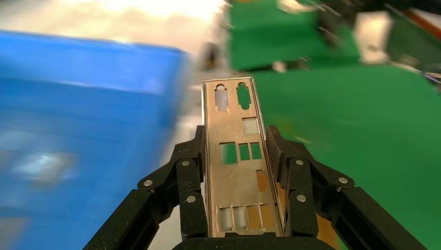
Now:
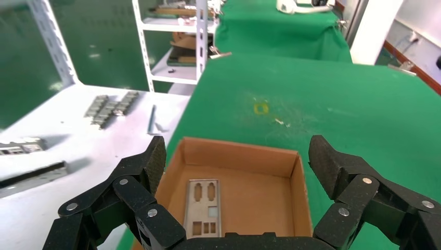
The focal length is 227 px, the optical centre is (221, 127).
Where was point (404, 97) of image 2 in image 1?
[405, 95]
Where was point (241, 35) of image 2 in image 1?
[249, 42]
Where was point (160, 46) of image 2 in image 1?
hidden
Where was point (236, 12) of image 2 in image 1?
[241, 21]
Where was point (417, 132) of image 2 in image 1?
[417, 129]
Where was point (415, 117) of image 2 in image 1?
[415, 115]
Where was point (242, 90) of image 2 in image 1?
[266, 113]
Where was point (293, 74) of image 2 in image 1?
[305, 89]
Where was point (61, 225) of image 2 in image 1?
on the gripper
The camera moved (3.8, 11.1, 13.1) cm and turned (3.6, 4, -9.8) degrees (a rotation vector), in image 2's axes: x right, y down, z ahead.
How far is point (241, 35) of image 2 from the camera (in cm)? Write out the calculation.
Match in image 1: (249, 42)
Lens distortion: small
With the camera's turn undone = (249, 42) rotated by (-3.6, -4, 9.8) degrees = (245, 63)
Disparity in y = 63 - 35 = 28 px
Pixels from centre = 63 - 127 = -64 px
Depth = (focal length * move down - pixels from centre * move ahead) / disparity = (227 * 11.1 - (-64) * 13.1) / 28 = (2519.7 - (-838.4)) / 28 = 3358.1 / 28 = 119.9 cm
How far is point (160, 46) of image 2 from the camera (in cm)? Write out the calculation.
Match in image 1: hidden, so can't triangulate
Depth: about 271.1 cm
